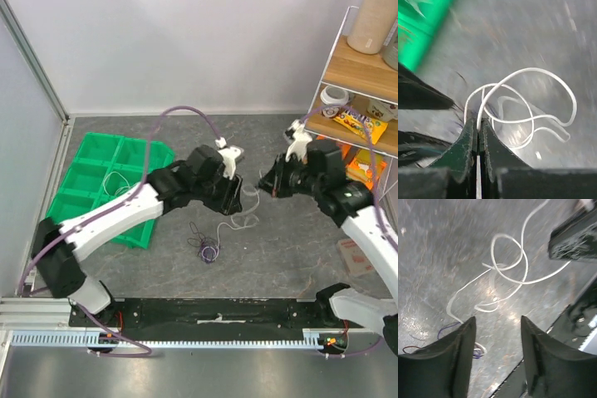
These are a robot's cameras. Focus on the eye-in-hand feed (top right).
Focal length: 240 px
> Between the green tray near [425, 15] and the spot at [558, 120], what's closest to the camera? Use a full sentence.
Looking at the green tray near [425, 15] and the spot at [558, 120], the camera sits closer to the spot at [558, 120].
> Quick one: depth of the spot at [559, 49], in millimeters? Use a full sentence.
From the lens, the spot at [559, 49] is about 367 mm away.
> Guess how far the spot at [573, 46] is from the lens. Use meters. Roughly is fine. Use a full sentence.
The camera sees the spot at [573, 46] at a depth of 0.36 m.
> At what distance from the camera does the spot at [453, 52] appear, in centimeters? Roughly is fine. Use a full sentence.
The spot at [453, 52] appears at a camera distance of 46 cm.
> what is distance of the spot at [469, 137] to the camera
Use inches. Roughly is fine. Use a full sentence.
The z-distance from the camera to the spot at [469, 137] is 4 in.
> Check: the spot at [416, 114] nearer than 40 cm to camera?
no
